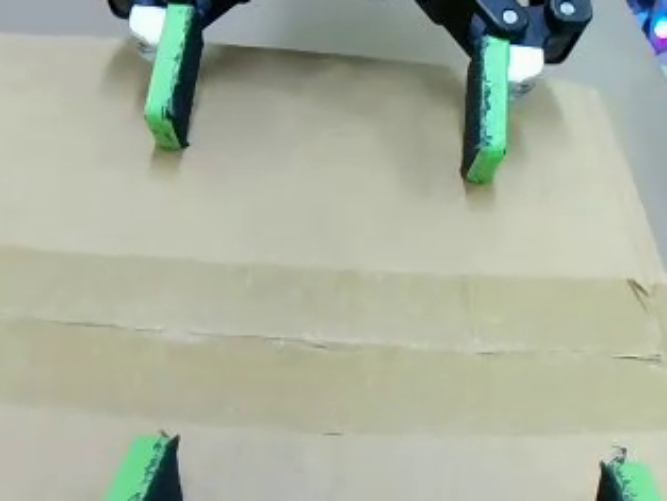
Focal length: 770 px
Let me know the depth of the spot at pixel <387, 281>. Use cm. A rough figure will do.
~20 centimetres

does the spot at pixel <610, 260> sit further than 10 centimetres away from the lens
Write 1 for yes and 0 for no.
1

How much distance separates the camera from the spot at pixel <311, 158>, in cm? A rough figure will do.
~23 centimetres

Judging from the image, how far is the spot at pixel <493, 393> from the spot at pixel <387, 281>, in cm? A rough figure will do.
~4 centimetres

